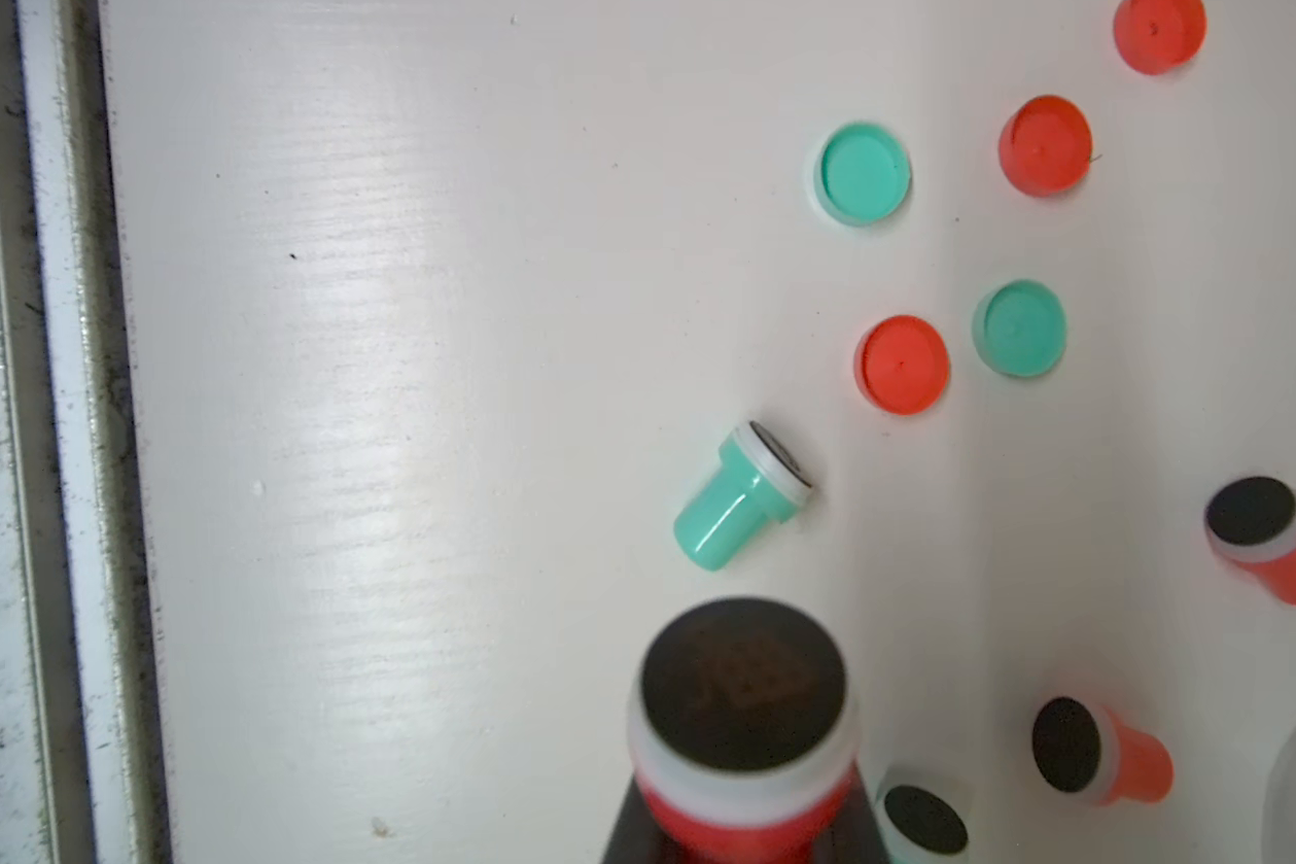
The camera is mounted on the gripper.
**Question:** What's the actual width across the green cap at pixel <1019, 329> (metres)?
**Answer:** My estimate is 0.029 metres.

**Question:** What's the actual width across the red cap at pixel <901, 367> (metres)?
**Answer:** My estimate is 0.027 metres.

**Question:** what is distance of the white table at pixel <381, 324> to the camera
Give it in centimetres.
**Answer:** Maybe 18.2 centimetres.

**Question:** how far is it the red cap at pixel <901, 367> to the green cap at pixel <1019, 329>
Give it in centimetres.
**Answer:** 3.8 centimetres

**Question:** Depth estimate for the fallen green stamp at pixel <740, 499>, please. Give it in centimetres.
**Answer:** Estimated at 17.6 centimetres.

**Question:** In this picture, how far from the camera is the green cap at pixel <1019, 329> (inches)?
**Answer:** 8.1 inches.

